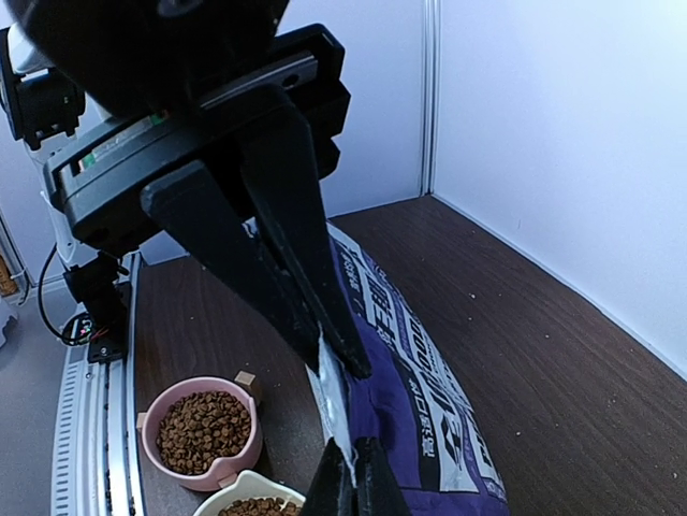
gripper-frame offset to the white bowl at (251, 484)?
0.089 m to the left, then 0.211 m down, then 0.107 m forward.
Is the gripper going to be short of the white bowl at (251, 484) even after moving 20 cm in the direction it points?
No.
